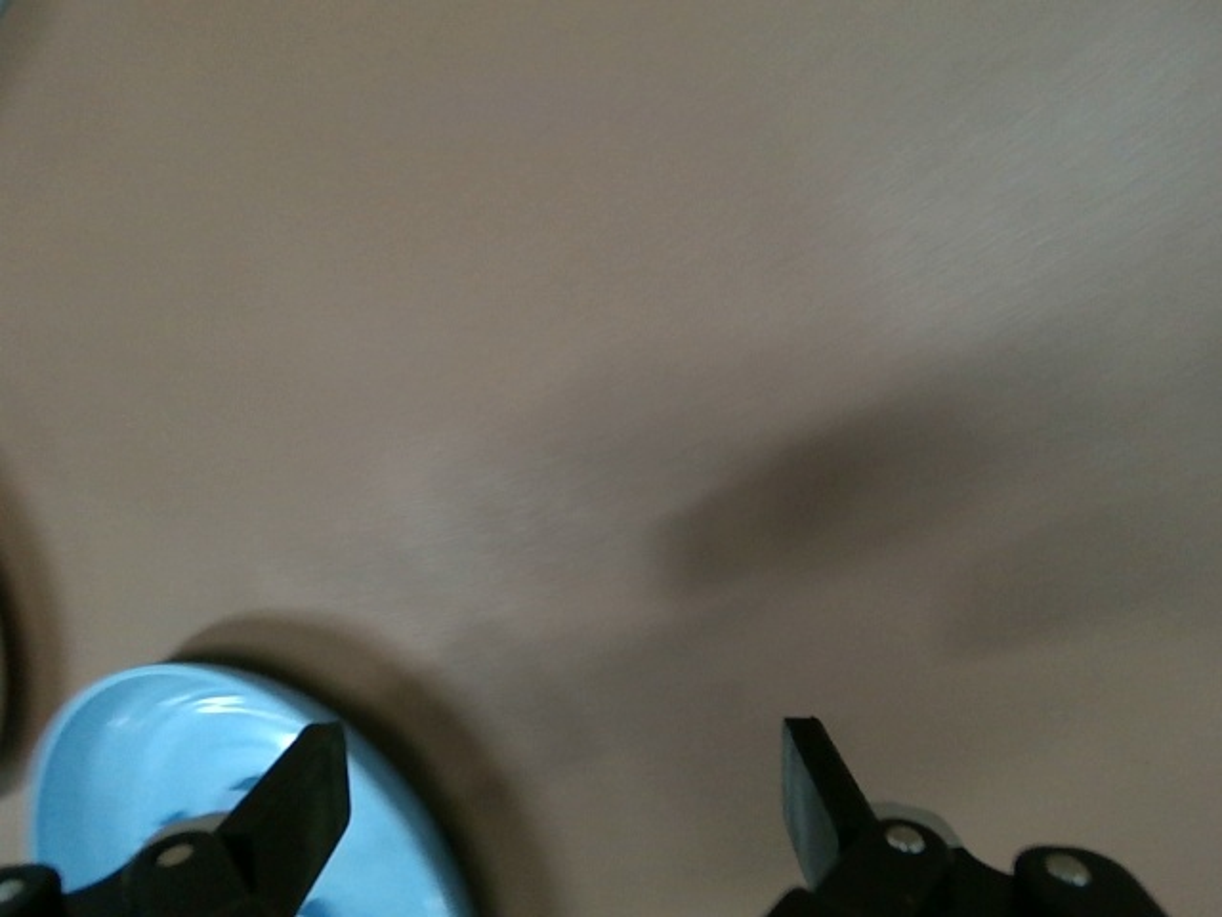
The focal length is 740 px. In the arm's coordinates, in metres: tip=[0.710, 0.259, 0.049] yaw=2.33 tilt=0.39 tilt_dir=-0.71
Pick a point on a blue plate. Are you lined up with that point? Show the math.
Blue plate: at (115, 784)
Spot straight below the gripper: (633, 657)
Error right in the picture ≈ -0.199 m
Error up in the picture ≈ -0.075 m
Picture right, in the arm's axes = (cos(yaw), sin(yaw)) = (cos(2.33), sin(2.33)) = (-0.688, 0.725)
Picture up, in the arm's axes = (-sin(yaw), cos(yaw)) = (-0.725, -0.688)
Move = error right × picture right + error up × picture up = -0.199 × (-0.688, 0.725) + (-0.075) × (-0.725, -0.688) = (0.191, -0.093) m
New position = tip + move = (0.710, 0.259) + (0.191, -0.093) = (0.901, 0.166) m
Length of the move = √(0.191² + (-0.093)²) = 0.212 m
Lined up (within 0.02 m)? 0.212 ≥ 0.02, so no
